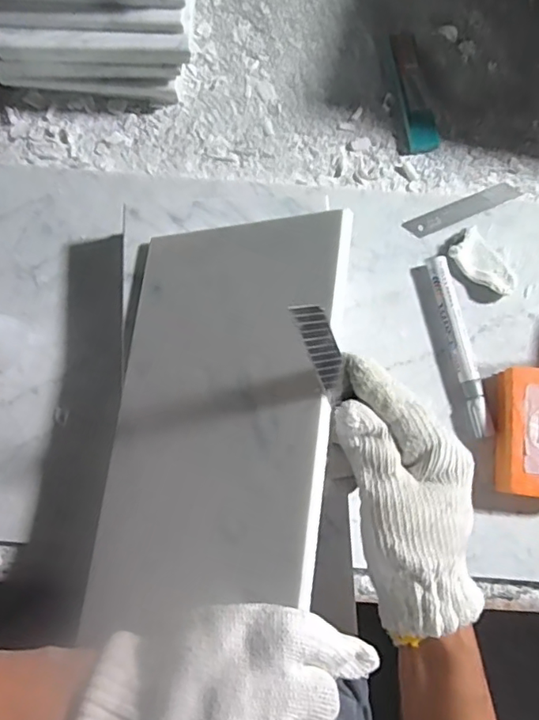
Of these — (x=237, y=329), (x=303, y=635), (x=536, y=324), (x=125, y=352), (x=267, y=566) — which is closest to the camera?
(x=303, y=635)

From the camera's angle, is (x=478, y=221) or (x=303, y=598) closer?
(x=303, y=598)

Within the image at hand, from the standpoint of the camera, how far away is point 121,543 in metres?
0.327

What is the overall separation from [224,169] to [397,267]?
174 mm

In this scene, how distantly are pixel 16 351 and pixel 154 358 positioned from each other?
0.140 m

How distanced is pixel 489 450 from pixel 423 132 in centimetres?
27.7

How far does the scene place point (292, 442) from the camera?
288 millimetres

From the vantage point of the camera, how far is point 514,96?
0.490m

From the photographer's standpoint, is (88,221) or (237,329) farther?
(88,221)

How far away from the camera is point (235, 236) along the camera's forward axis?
339 millimetres

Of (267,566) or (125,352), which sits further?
(125,352)

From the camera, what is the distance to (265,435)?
0.299m

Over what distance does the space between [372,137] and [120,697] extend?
0.452 meters

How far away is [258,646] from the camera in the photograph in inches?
9.75

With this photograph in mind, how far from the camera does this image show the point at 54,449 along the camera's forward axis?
0.413 m

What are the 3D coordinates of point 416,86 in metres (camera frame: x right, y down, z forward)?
(0.132, -0.245, 0.481)

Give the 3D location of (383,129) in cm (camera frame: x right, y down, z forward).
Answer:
(10.2, -20.6, 48.0)

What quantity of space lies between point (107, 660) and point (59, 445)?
7.43 inches

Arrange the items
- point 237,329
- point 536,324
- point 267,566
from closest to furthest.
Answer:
point 267,566 → point 237,329 → point 536,324

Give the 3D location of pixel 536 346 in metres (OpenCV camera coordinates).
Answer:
(0.214, -0.011, 0.431)

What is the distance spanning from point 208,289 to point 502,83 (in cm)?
36.0

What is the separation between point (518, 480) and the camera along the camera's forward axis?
1.254 ft

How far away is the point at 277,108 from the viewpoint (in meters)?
0.484
